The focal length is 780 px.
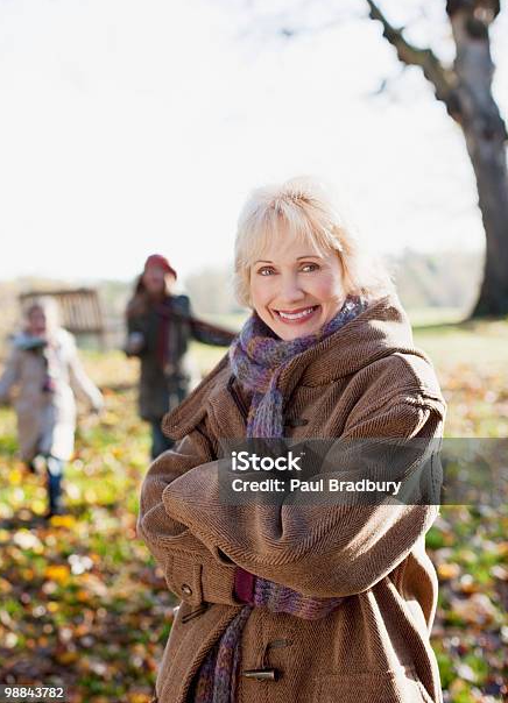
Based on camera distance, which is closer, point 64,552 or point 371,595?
point 371,595

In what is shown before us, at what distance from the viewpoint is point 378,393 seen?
5.74 feet

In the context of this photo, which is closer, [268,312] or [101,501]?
[268,312]

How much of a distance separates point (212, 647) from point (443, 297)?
19223 mm

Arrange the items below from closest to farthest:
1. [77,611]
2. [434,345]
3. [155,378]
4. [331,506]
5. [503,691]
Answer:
[331,506], [503,691], [77,611], [155,378], [434,345]

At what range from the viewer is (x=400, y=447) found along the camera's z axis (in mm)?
1692

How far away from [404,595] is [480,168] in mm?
15231

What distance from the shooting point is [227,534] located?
1.75 meters

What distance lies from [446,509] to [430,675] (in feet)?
13.9

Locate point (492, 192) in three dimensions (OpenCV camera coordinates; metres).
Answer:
(4.91, -3.27, 16.17)

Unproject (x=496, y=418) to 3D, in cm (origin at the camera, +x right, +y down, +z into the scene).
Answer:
(256, 71, 826)

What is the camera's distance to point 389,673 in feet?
5.79

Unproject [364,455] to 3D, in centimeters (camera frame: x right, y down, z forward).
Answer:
(24, 22, 169)

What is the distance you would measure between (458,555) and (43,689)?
2749 mm

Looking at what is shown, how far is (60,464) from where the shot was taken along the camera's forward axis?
6.58m

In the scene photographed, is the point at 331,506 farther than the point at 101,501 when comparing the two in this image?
No

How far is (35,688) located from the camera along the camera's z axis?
389cm

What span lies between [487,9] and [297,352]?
531 inches

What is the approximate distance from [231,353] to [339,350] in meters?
0.37

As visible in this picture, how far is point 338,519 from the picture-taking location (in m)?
1.65

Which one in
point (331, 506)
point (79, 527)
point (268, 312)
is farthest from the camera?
point (79, 527)

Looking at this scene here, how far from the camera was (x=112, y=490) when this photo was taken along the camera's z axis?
668cm

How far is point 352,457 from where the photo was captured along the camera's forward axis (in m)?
1.70
